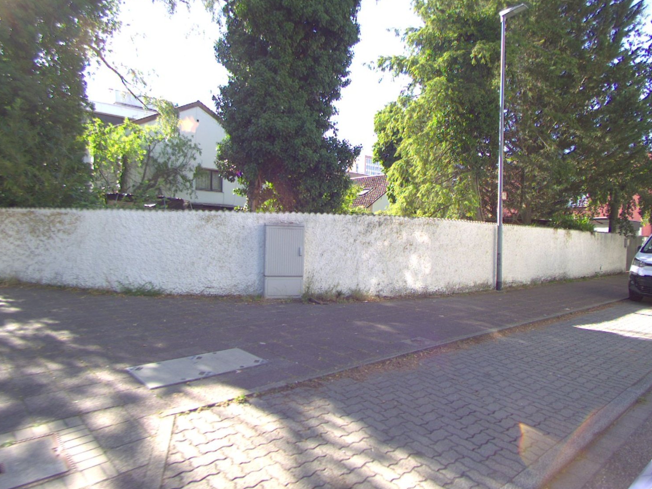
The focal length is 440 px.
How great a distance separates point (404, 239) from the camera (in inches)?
380

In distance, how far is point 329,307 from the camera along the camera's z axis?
25.2ft

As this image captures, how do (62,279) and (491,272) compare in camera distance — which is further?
(491,272)

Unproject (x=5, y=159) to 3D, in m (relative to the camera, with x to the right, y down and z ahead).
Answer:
(-7.14, -1.81, 9.58)

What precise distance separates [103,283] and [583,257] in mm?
15896

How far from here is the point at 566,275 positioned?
1533cm

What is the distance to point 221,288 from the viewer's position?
854 centimetres

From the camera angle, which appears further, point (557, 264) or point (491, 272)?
point (557, 264)

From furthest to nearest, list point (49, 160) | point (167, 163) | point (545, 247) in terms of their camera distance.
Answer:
point (167, 163) → point (545, 247) → point (49, 160)

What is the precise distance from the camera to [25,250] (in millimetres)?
8975

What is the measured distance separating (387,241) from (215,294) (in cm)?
372

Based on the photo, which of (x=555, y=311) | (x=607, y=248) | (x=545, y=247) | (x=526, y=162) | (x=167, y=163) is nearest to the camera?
(x=555, y=311)

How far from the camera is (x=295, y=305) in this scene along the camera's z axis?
25.6 ft

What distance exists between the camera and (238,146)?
923 cm

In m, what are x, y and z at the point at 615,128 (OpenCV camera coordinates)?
(9.38, -3.60, 14.44)

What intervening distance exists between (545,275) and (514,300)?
5.27 m

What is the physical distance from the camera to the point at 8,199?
1061 centimetres

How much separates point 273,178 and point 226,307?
395cm

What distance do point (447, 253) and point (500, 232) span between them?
94.1 inches

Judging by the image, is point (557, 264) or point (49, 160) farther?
point (557, 264)

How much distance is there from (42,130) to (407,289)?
1002 centimetres

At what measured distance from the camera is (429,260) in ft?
32.9

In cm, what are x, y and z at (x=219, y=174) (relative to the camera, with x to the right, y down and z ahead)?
(-252, -159, 1029)
